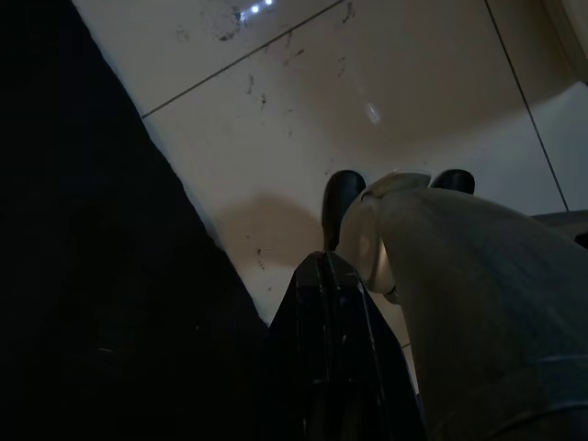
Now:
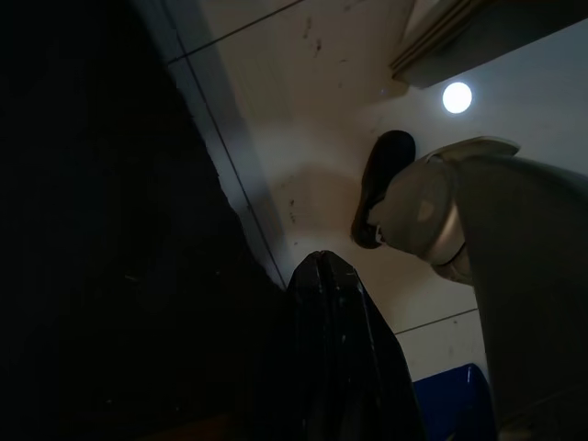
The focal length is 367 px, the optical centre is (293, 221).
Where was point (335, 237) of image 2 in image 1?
hidden
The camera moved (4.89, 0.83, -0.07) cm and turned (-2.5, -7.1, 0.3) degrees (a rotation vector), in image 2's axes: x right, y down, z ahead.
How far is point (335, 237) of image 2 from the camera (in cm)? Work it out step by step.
Same point in image 1: hidden, so can't triangulate
Depth by eye: about 62.4 cm
